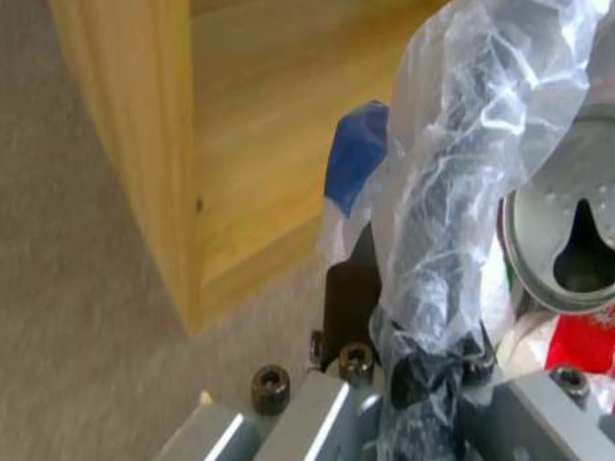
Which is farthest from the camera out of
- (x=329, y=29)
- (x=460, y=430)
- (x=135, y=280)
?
(x=329, y=29)

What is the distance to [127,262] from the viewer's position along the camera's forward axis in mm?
544

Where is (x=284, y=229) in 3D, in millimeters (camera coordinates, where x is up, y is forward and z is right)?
(1, 497, -25)

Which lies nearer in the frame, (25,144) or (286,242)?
(286,242)

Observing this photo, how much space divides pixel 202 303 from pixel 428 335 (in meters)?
0.403

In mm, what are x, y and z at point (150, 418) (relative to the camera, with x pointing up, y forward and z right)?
(-152, 472, -168)

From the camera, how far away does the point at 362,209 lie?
0.501 ft

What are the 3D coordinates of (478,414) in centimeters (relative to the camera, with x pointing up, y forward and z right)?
(-3.2, 9.6, 4.0)

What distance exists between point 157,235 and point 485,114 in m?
0.433

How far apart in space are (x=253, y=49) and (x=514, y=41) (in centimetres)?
53.7

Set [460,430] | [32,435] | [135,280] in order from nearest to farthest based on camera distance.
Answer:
1. [460,430]
2. [32,435]
3. [135,280]

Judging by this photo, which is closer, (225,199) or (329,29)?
(225,199)

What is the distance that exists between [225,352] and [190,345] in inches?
1.60

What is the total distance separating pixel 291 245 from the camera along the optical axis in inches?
20.75

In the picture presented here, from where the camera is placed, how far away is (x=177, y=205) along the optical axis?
357 millimetres

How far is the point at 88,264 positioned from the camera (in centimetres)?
53.4

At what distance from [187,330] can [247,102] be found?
0.743ft

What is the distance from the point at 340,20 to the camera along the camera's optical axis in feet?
2.247

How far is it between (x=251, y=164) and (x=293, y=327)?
16.0 centimetres

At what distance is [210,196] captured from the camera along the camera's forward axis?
0.497 metres

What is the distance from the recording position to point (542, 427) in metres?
0.076

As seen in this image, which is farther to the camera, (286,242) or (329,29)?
(329,29)

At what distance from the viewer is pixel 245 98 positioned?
1.866ft
